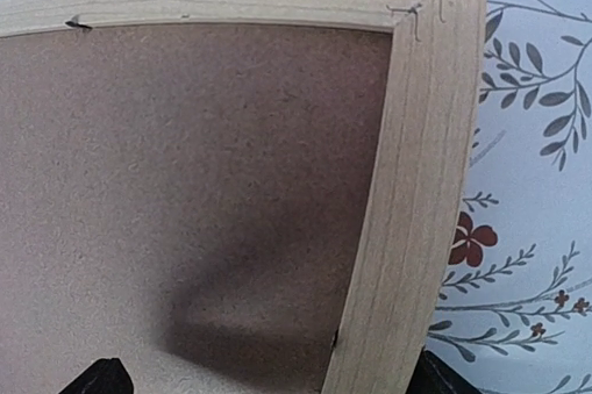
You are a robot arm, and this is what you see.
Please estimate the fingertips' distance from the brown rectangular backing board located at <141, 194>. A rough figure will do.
6 centimetres

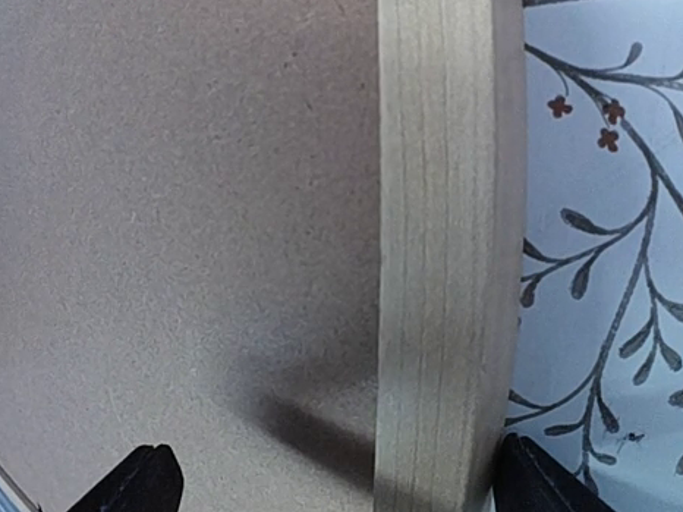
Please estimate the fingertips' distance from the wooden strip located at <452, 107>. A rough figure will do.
7 centimetres

